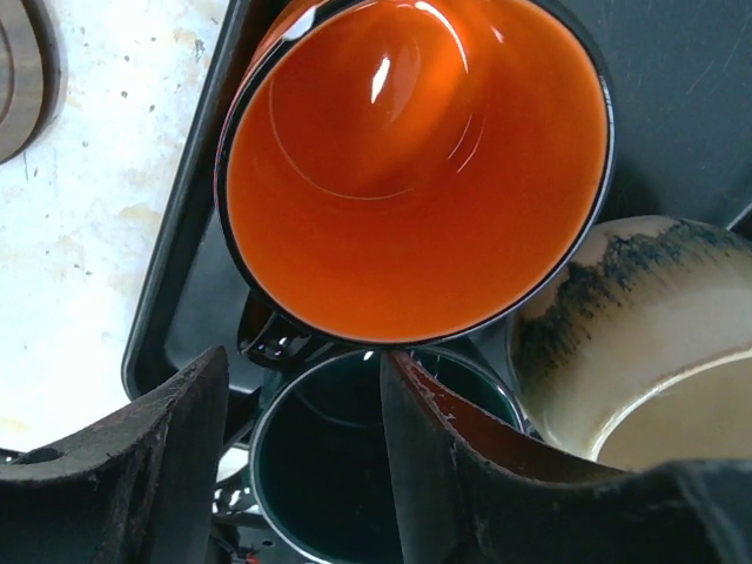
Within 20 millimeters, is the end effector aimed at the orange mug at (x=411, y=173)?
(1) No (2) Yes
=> 1
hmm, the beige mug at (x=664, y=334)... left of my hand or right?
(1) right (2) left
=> 1
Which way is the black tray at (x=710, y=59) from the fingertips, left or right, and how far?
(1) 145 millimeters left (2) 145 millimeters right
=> 2
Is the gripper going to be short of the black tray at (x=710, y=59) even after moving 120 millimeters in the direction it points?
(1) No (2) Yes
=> 1
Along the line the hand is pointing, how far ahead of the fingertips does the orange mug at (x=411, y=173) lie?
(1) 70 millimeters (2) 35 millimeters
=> 1
